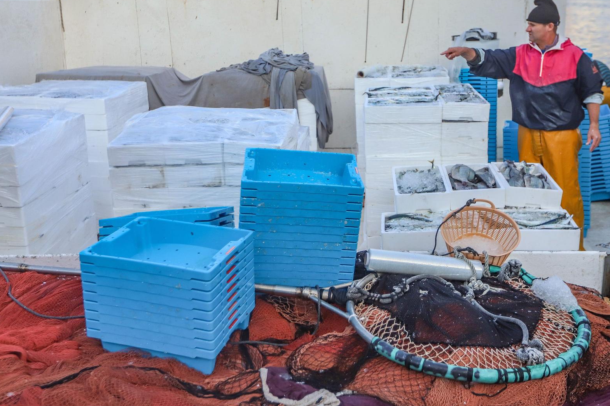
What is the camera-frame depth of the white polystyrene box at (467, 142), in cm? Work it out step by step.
Edges: (440, 142), (487, 142)
True size across the line of sight ≈ 33.2 cm
Size in pixels = 487 − 440 = 47 px
Focal length ≈ 570 px
Depth = focal length × true size ÷ size in pixels = 570 × 33.2 ÷ 47 = 402.6 cm
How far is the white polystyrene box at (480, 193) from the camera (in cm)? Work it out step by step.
Edges: (450, 192), (505, 192)
True size across the line of sight ≈ 33.9 cm
Size in pixels = 505 − 450 = 55 px
Depth = focal length × true size ÷ size in pixels = 570 × 33.9 ÷ 55 = 351.3 cm
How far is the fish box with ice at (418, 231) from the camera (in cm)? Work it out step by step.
Edges: (382, 215), (446, 214)
True size across the line of sight ≈ 36.7 cm
Size in pixels = √((446 − 382)² + (215 − 214)²) = 64 px
Depth = focal length × true size ÷ size in pixels = 570 × 36.7 ÷ 64 = 326.9 cm
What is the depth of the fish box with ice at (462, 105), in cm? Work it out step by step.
Edges: (440, 102), (488, 102)
True size across the line of sight ≈ 33.2 cm
Size in pixels = 488 − 440 = 48 px
Depth = focal length × true size ÷ size in pixels = 570 × 33.2 ÷ 48 = 394.2 cm
